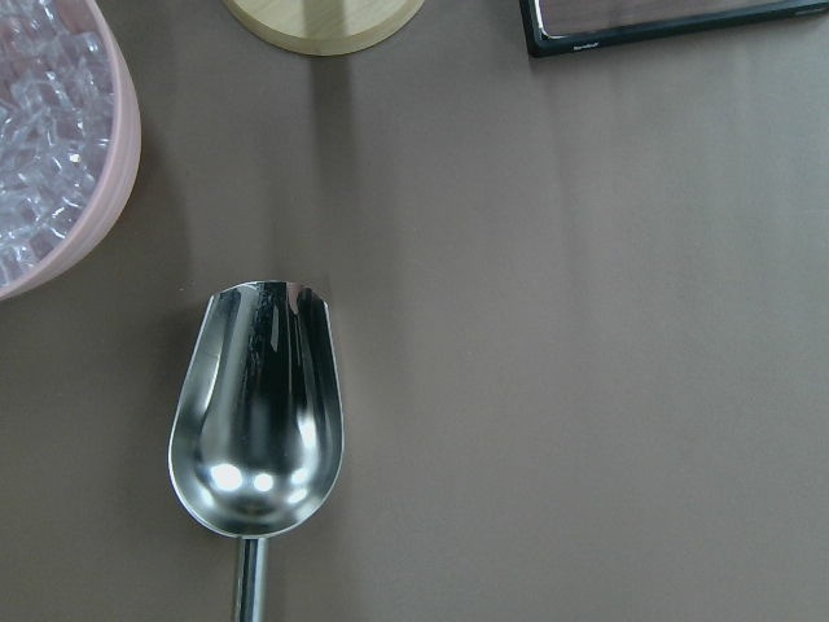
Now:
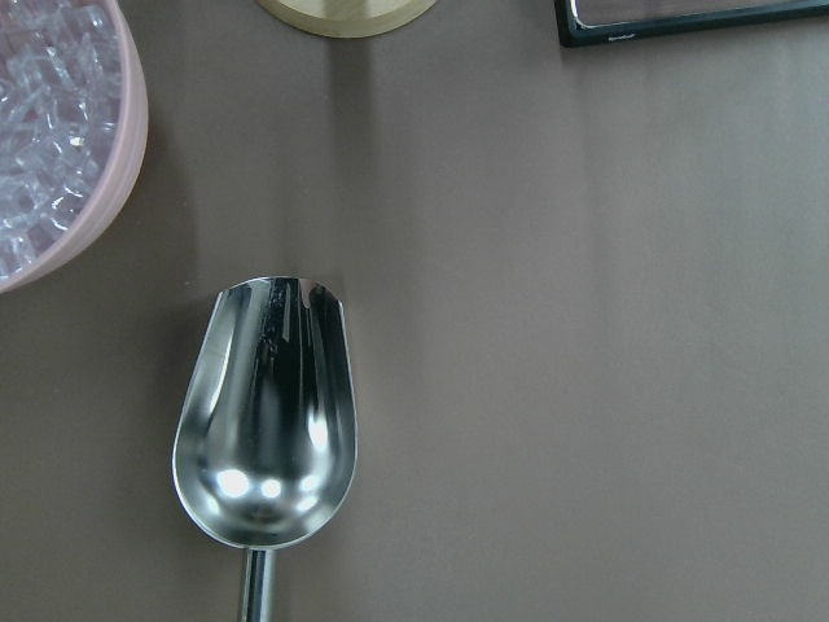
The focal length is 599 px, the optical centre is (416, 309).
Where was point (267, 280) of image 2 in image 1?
[256, 284]
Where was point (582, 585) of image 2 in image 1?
[568, 572]
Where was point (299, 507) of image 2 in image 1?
[290, 499]
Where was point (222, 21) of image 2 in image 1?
[210, 43]
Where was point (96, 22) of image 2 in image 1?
[92, 48]
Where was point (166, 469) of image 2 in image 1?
[164, 467]
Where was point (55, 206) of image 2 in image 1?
[54, 217]
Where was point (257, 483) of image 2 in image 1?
[249, 478]
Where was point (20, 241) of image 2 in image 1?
[22, 250]
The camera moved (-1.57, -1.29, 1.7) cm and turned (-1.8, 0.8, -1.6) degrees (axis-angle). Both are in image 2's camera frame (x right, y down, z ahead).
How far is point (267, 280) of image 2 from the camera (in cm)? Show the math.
Match in image 1: (256, 284)
Lens distortion: small
Corrected for the turn = (256, 284) rotated by (1.8, -0.8, 1.6) degrees = (248, 260)
Disparity in y = 260 - 280 = -20 px
Pixels from centre = 260 - 309 = -49 px
Depth = (focal length * move down - pixels from centre * move ahead) / disparity = (599 * (-1.29) - (-49) * 1.7) / (-20) = (-772.71 - (-83.3)) / (-20) = -689.41 / (-20) = 34.5 cm
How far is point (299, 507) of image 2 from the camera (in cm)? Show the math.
Match in image 1: (290, 499)
Lens distortion: small
Corrected for the turn = (290, 499) rotated by (1.8, -0.8, 1.6) degrees = (277, 475)
Disparity in y = 475 - 507 = -32 px
Pixels from centre = 475 - 309 = 166 px
Depth = (focal length * move down - pixels from centre * move ahead) / disparity = (599 * (-1.29) - 166 * 1.7) / (-32) = (-772.71 - 282.2) / (-32) = -1054.91 / (-32) = 33.0 cm
